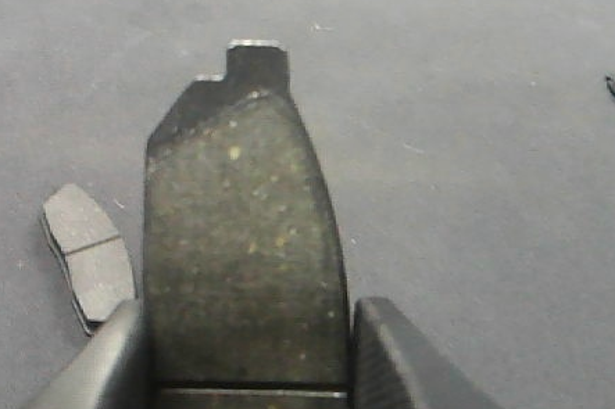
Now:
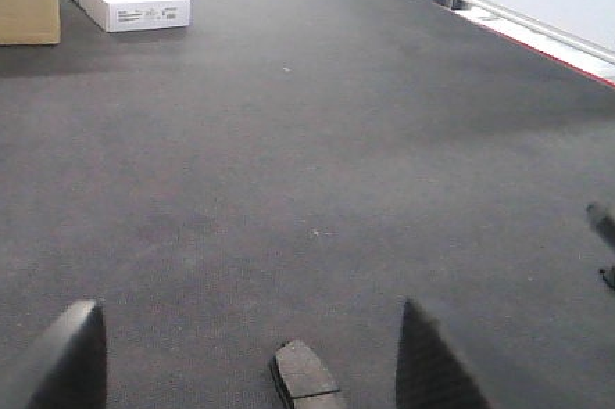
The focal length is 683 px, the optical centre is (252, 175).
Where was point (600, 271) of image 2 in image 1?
[606, 78]
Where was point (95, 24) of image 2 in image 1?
out of view
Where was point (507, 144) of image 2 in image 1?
out of view
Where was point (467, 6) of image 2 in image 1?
out of view
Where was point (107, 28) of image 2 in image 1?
out of view
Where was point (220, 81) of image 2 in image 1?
out of view
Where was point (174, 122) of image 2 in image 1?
out of view
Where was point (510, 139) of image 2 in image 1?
out of view
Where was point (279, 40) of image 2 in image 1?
out of view
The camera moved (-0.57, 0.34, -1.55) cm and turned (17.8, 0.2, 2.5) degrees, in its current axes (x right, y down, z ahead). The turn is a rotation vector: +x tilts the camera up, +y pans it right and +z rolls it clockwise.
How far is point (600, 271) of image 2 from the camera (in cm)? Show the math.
In image 1: (606, 78)
Lens distortion: small
Corrected for the turn = (606, 78) rotated by (-17.8, -0.2, -2.5) degrees = (603, 276)
Shift in y = 276 - 271 = 5 px, too small to triangulate
Depth by eye ≈ 58.3 cm
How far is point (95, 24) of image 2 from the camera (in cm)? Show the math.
In image 1: out of view, so can't triangulate
Depth by eye ≈ 107.4 cm
